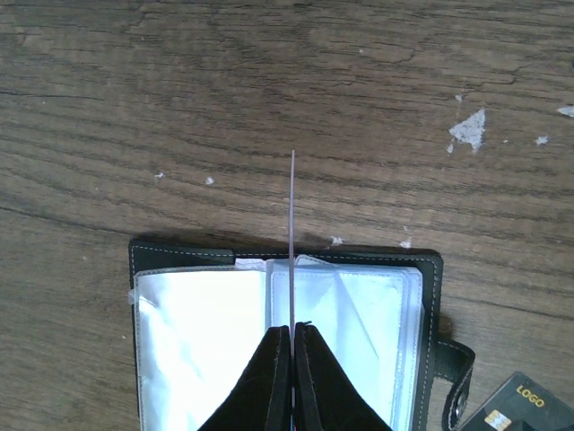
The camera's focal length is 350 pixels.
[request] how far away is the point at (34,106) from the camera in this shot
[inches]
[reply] 6.9 in
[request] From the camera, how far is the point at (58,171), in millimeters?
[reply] 180 mm
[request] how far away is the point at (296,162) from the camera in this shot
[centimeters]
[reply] 16.7 cm
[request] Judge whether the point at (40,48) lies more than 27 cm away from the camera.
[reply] no
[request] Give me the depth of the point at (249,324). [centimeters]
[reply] 17.0 cm
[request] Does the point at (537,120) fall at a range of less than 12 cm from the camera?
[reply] no
